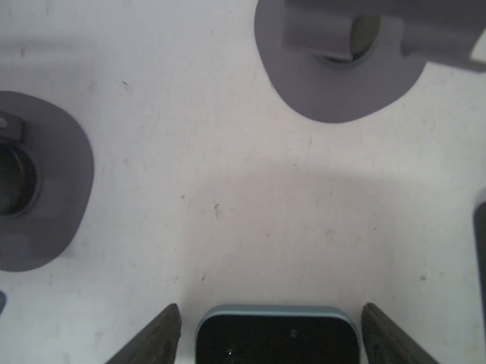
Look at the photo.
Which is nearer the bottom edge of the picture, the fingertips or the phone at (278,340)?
the phone at (278,340)
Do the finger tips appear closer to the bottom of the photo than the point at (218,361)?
no
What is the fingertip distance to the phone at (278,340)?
12 millimetres
